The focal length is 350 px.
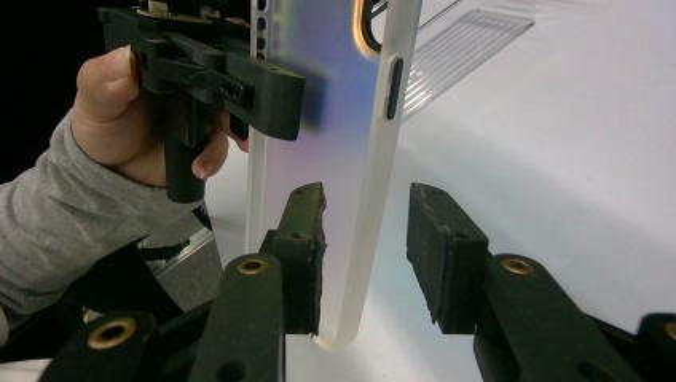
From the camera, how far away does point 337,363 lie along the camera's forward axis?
0.718ft

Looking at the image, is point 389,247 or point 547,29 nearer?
point 389,247

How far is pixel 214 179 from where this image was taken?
1.414ft

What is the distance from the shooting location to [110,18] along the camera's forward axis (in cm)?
16.7

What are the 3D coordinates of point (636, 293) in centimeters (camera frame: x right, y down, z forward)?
(15.2, 5.3, 17.5)

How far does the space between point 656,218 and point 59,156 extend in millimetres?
362

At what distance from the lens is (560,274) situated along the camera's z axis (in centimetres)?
19.5

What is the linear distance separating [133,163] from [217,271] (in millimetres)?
1170

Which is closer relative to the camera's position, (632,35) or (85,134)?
(85,134)

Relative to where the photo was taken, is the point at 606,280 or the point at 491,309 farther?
the point at 606,280

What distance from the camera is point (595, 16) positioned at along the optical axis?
316 millimetres

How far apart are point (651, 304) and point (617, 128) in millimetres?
126

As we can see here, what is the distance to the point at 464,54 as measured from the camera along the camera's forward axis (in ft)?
1.196

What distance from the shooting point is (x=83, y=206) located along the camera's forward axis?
0.239 meters

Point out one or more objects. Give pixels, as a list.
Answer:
- case (375,215)

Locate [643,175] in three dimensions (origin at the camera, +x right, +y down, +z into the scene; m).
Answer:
(0.186, -0.009, 0.209)

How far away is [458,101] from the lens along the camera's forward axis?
0.325 meters

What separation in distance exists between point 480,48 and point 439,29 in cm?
8.1
